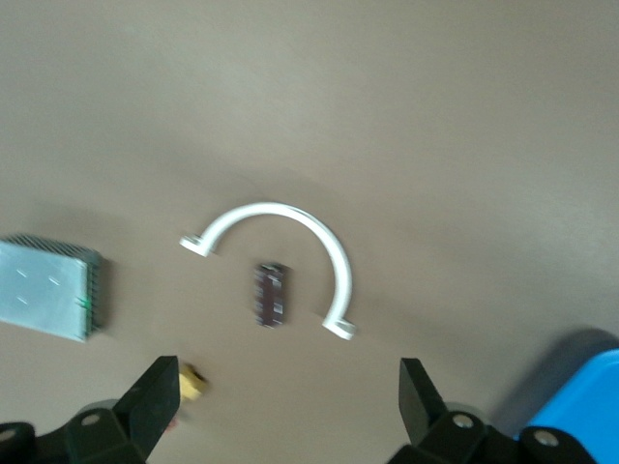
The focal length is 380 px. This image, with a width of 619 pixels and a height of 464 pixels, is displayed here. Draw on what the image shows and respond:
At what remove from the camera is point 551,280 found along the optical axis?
0.358 m

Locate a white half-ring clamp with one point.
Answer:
(334, 253)

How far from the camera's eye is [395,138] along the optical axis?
0.359m

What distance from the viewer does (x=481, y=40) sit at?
1.083 feet

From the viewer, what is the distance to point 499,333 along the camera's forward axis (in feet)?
1.235

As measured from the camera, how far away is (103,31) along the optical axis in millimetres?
387

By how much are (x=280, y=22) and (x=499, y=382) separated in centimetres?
42.2

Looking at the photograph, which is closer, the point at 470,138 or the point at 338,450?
the point at 470,138

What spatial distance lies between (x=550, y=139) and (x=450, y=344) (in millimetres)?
219

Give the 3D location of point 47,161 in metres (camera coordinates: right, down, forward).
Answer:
(-0.305, -0.086, 0.428)

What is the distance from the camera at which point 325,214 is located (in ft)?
1.259

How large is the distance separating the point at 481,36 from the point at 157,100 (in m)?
0.321

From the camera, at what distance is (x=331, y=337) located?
0.409 metres

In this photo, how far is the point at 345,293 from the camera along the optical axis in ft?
1.227

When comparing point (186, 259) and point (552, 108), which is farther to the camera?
point (186, 259)

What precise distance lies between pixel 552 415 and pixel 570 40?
13.32 inches

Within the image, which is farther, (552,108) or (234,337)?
(234,337)

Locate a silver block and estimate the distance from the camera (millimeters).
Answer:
[48,286], 414 millimeters

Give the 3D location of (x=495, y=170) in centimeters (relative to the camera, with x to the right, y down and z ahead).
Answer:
(17.1, -6.1, 34.9)
